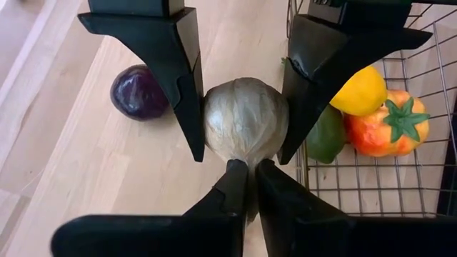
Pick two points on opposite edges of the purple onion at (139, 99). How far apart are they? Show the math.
Actual size ~ 5.9 cm
Edges: (122, 72), (151, 118)
Apparent size = sqrt((151 - 122)**2 + (118 - 72)**2) = 54 px
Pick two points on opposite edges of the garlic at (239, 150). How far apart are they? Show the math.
Actual size ~ 3.2 cm
Edges: (211, 150), (278, 150)
Apparent size = 278 - 211 = 67 px
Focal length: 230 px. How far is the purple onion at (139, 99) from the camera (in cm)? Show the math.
Distance = focal length * actual size / apparent size = 230 * 5.9 / 54 = 25.1 cm
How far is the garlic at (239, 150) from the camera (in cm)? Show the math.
Distance = focal length * actual size / apparent size = 230 * 3.2 / 67 = 11.0 cm
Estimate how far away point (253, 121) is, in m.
0.10
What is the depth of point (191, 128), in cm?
10.9
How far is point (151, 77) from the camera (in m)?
0.25
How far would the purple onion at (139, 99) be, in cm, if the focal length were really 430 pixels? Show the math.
Distance = focal length * actual size / apparent size = 430 * 5.9 / 54 = 47.0 cm
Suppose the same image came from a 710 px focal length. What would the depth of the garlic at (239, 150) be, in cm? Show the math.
Distance = focal length * actual size / apparent size = 710 * 3.2 / 67 = 33.9 cm
